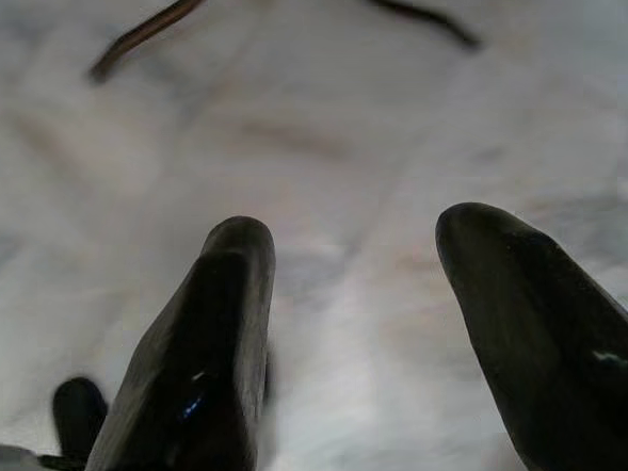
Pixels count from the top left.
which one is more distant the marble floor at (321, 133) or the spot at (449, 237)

The marble floor at (321, 133) sits farther back.

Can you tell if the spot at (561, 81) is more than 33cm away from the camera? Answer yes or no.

Yes

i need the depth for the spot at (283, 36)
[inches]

Approximately 29.0in.

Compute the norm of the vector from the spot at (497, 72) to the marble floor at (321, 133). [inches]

Close to 12.6in.

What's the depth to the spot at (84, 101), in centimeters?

Around 73.7cm.

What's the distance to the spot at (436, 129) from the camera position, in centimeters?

The depth is 71.3cm.

